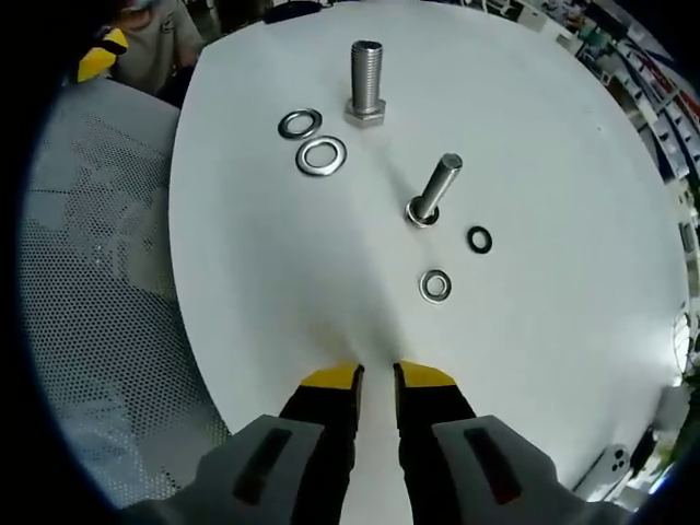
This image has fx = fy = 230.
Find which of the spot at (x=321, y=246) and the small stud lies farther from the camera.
the spot at (x=321, y=246)
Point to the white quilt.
no white quilt in view
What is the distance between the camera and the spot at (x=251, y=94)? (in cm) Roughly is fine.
16 centimetres
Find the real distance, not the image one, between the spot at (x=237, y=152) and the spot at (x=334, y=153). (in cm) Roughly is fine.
8 centimetres
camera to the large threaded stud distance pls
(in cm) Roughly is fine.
11 centimetres
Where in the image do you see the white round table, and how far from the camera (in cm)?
(x=525, y=131), 16 centimetres
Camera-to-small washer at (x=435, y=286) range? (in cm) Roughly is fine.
13 centimetres
